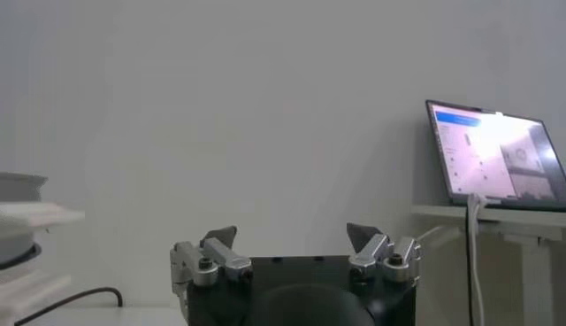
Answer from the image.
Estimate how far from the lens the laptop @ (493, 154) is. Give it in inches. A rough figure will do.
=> about 27 inches
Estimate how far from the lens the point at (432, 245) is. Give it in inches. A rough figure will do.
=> about 24 inches
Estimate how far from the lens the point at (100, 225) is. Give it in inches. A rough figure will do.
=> about 21 inches
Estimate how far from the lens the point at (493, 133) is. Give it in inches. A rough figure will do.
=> about 28 inches
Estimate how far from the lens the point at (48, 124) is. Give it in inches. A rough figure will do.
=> about 21 inches
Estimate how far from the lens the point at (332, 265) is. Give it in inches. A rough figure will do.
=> about 6 inches
